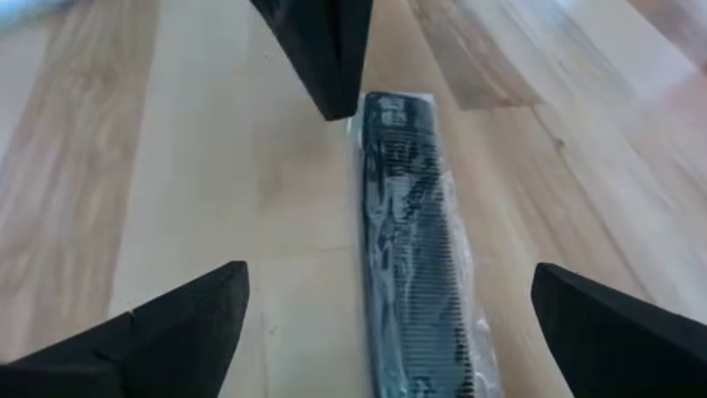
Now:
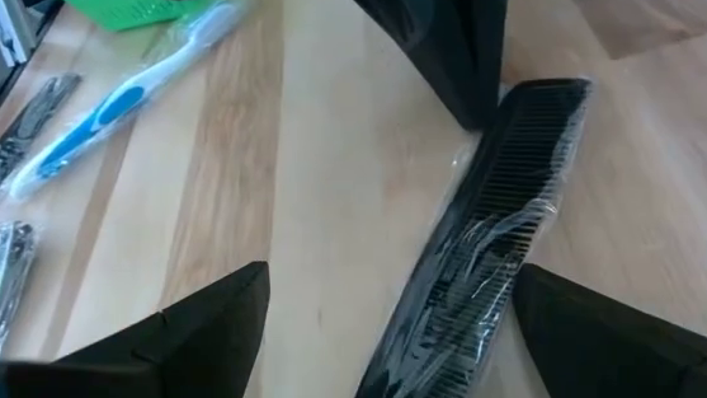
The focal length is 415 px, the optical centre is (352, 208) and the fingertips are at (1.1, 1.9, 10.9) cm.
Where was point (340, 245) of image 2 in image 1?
[208, 237]
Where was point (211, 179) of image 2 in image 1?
[46, 153]
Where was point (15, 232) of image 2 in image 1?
out of view
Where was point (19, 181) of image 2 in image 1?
out of view
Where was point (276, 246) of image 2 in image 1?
[129, 233]
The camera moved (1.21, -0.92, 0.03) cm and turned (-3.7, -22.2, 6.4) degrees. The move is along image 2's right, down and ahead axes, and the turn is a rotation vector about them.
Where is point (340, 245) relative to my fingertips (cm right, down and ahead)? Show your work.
In image 1: (208, 237)
Lens distortion: small
Without the rotation = (208, 237) rotated by (3.7, 22.2, -6.4) degrees = (377, 215)
Parallax in x = 377 - 340 = 37 px
Pixels from centre = 377 - 352 = 25 px
Depth = (focal length * move right - pixels from centre * move ahead) / parallax = (415 * 1.21 - 25 * 0.03) / 37 = (502.15 - 0.75) / 37 = 501.4 / 37 = 13.6 cm
Right of the camera = (x - centre x) * depth / focal length = (340 - 352) * 13.6 / 415 = -0.4 cm
Down from the camera = (y - centre y) * depth / focal length = (245 - 208) * 13.6 / 415 = 1.2 cm
Offset = (right, down, depth) - fingertips = (-0.4, 1.2, 13.6) - (1.1, 1.9, 10.9) = (-1.5, -0.7, 2.7) cm
Would the fingertips close on that exact spot? no
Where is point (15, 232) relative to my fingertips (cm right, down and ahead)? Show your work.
In image 1: out of view, so can't triangulate
Depth by eye ≈ 18.6 cm
Right of the camera ≈ -15.3 cm
Down from the camera ≈ 1.1 cm
Offset = (right, down, depth) - fingertips = (-15.3, 1.1, 18.6) - (1.1, 1.9, 10.9) = (-16.4, -0.8, 7.7) cm
Would the fingertips close on that exact spot? no
